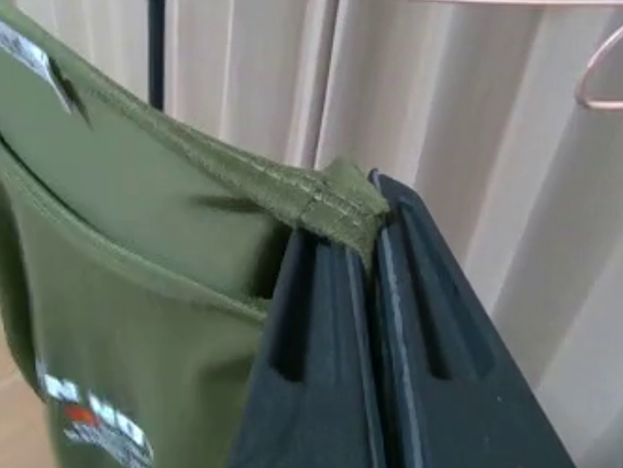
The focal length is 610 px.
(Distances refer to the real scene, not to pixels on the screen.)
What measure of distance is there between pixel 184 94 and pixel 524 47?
65.3 centimetres

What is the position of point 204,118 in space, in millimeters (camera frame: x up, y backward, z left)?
(218, -1160, 198)

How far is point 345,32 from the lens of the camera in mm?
824

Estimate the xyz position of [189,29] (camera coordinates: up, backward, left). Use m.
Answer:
(0.354, -1.054, 0.207)

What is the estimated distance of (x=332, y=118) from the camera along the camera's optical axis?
3.004 feet

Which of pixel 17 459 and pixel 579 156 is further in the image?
pixel 17 459

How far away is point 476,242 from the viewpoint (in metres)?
0.90

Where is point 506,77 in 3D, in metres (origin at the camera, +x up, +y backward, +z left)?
(0.189, -0.735, -0.238)

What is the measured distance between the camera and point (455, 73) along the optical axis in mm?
768

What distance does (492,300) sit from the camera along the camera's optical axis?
932 mm

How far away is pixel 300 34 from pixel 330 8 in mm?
77

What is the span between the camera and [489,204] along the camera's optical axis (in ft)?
2.81

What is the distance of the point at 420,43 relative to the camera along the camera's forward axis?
0.81 m

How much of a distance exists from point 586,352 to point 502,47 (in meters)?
0.45

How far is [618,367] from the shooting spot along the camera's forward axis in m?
0.85

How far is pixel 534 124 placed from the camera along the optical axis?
0.76m

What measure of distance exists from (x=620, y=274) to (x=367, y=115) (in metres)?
0.40

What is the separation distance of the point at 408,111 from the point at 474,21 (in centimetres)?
18.3

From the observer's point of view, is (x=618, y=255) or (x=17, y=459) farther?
(x=17, y=459)

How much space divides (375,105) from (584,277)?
1.213 feet
